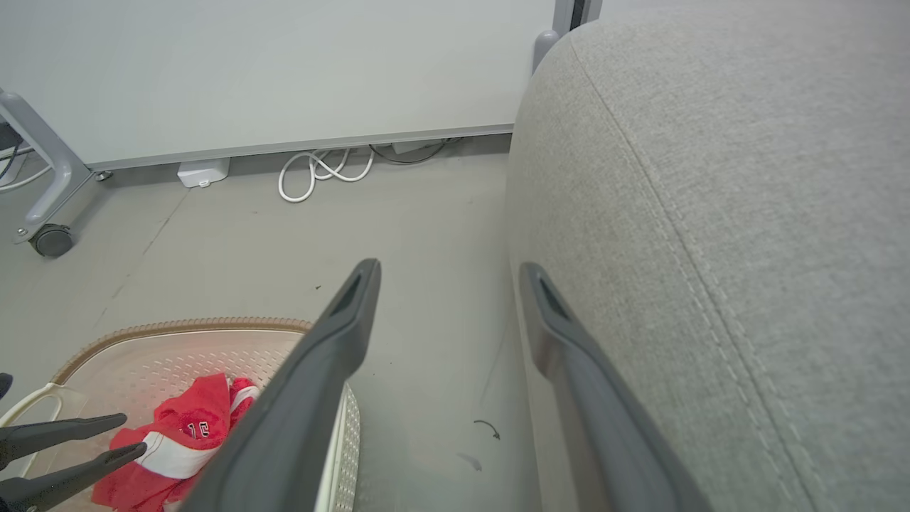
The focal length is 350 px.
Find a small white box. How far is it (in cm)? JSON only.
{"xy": [203, 171], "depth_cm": 72.4}
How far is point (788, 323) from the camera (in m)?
0.11
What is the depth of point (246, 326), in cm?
33.3
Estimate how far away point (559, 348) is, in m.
0.07
